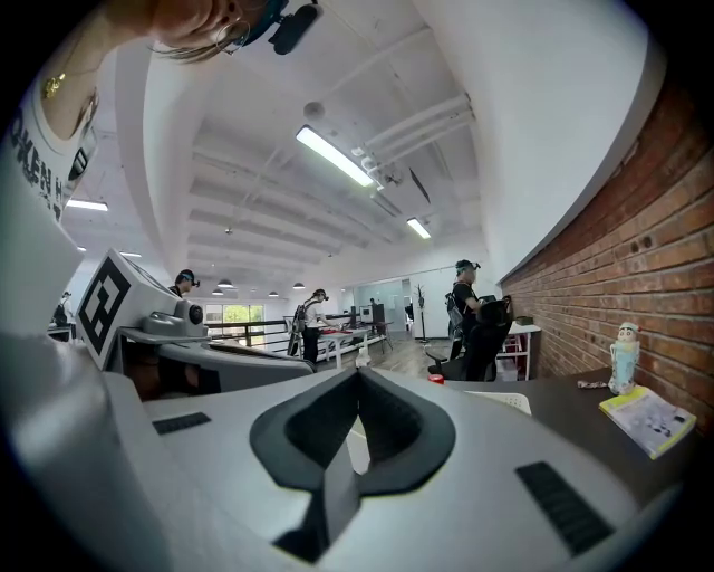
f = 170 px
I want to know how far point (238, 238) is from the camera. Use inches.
around 176.7 inches

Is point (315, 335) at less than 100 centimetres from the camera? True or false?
false

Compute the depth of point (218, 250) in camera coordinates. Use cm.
around 445.7 centimetres

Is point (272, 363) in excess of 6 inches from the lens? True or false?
false

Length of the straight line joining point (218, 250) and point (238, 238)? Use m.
around 0.868 metres

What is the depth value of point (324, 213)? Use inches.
around 161.8 inches

